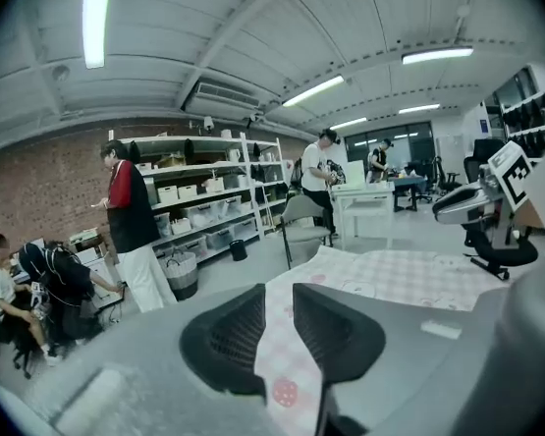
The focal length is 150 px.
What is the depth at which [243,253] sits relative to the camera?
7.014ft

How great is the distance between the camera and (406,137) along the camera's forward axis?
3703 millimetres

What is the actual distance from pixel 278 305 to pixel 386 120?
20.749ft

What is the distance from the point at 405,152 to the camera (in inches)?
153.14

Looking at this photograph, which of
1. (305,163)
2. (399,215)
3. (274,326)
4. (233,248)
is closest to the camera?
(274,326)

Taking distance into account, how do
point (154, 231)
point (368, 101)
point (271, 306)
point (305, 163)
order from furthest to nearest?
point (368, 101)
point (305, 163)
point (154, 231)
point (271, 306)

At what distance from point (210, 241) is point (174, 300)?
37.03 inches

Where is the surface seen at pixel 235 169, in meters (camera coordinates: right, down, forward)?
(-0.695, -0.901, 2.621)

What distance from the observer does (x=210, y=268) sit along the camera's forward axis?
197.7 cm

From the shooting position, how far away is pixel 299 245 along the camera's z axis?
7.467 feet

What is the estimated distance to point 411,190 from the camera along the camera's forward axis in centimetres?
249.0

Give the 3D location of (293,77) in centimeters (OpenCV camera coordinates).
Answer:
(35.4, -249.4, 197.9)

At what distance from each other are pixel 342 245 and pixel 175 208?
91.63 inches

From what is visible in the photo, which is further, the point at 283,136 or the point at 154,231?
the point at 283,136

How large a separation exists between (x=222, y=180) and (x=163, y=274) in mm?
1553

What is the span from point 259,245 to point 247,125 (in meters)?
2.366

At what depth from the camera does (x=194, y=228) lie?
6.038 ft

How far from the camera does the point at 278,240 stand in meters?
2.641

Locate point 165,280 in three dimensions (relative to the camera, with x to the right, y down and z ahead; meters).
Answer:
(-1.030, 0.609, 1.201)

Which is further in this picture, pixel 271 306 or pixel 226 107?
pixel 226 107

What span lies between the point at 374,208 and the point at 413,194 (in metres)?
2.262

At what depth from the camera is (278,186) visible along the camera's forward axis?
3.215 meters

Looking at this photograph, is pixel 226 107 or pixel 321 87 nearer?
pixel 321 87
